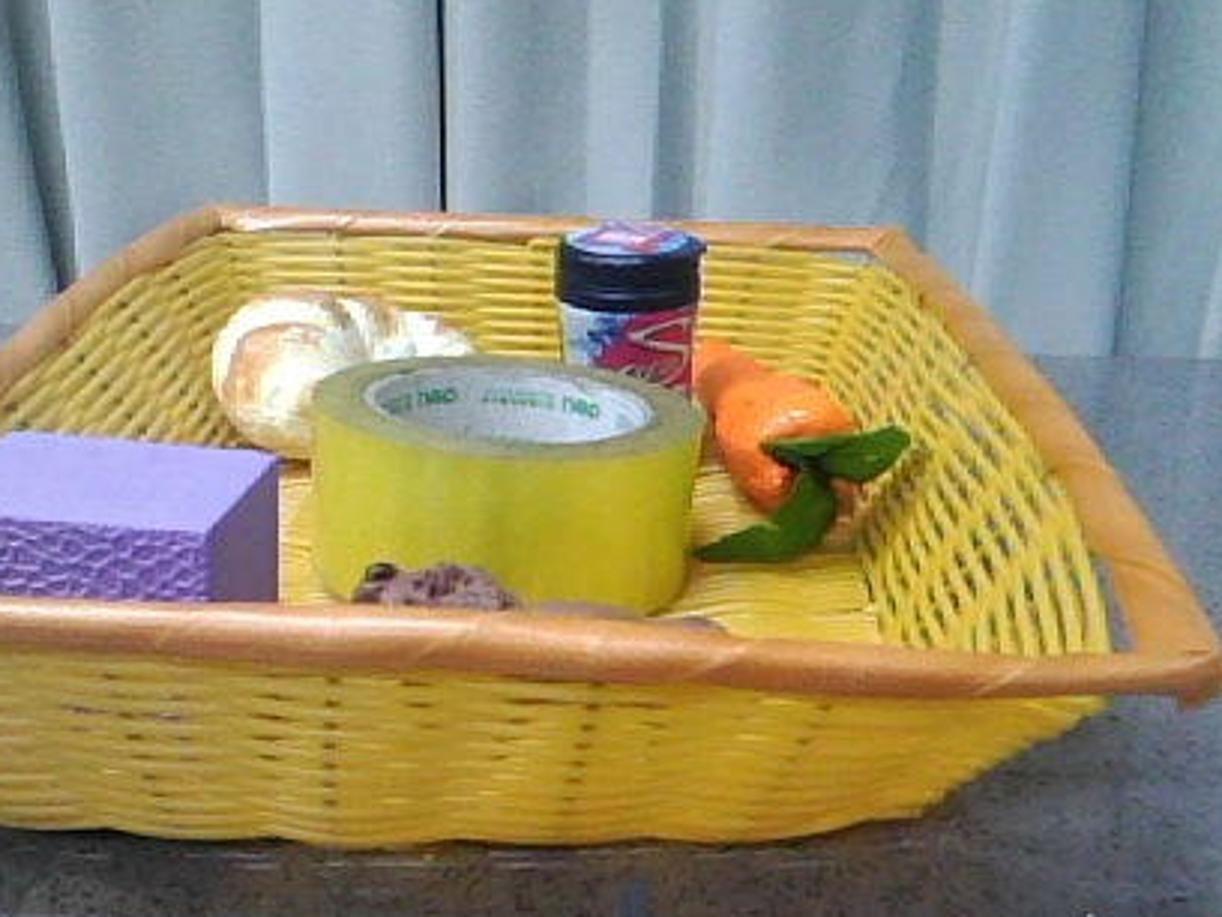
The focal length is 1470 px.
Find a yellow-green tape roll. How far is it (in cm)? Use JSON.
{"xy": [507, 480], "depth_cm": 37.1}
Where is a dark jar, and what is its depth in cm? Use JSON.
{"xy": [624, 301], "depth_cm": 47.1}
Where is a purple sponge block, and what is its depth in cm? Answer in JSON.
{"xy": [85, 513], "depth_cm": 28.0}
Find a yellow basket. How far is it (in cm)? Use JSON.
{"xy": [408, 717], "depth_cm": 25.9}
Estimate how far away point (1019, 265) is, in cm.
72.7
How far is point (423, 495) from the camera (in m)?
0.38
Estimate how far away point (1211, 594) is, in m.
0.45
